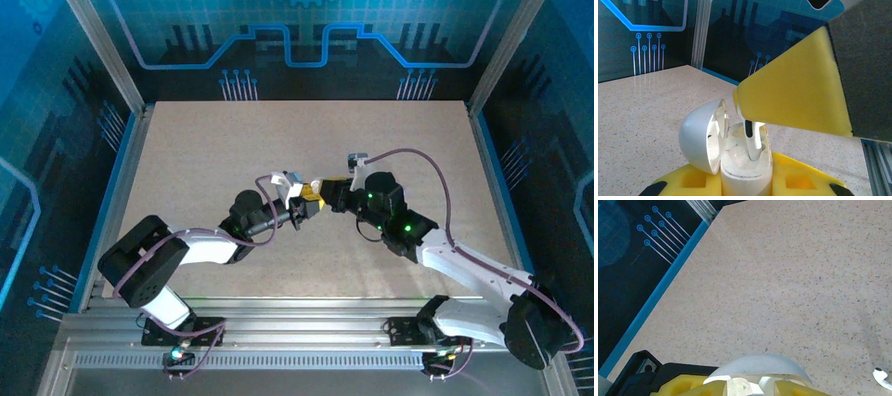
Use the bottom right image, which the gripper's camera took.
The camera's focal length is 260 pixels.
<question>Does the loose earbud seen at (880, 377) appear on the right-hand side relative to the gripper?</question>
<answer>Yes</answer>
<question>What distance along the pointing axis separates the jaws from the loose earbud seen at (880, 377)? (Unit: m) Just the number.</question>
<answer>0.142</answer>
